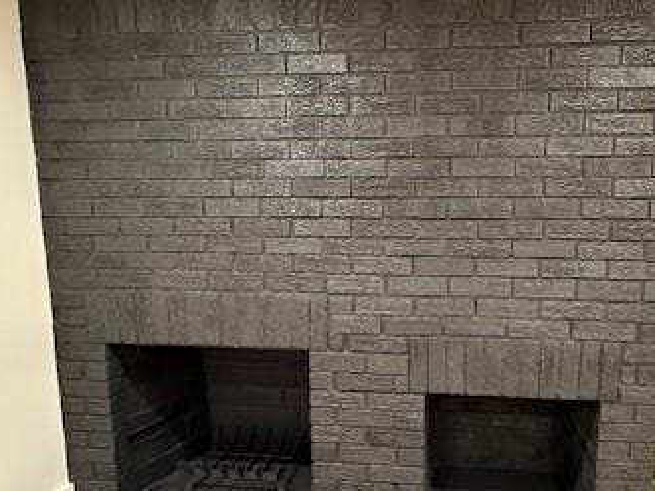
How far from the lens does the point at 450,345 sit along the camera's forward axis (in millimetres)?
1887

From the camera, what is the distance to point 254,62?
6.55 feet

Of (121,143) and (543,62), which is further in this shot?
(121,143)

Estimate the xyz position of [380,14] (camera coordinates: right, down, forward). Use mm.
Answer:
(187, -739, 1866)

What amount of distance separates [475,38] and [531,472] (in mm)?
1799

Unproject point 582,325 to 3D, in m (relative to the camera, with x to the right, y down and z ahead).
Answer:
(0.86, 0.27, 1.77)

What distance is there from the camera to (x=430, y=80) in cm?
184

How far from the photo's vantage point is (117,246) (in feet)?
7.16

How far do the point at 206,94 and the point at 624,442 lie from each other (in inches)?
73.6

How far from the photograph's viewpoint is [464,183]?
1840 millimetres

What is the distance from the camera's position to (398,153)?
1889 mm

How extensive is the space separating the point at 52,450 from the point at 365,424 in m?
1.20

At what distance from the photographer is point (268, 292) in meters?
2.06

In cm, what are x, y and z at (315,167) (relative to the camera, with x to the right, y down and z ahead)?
(-3, -26, 197)

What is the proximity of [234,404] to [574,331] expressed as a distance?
1.58m

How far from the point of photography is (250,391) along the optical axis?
2602 millimetres

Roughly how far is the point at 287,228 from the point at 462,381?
81 cm

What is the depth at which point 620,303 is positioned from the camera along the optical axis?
1736 millimetres

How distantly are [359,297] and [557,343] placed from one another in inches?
27.5

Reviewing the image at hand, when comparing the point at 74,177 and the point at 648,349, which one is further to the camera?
the point at 74,177

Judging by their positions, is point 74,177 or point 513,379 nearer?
point 513,379
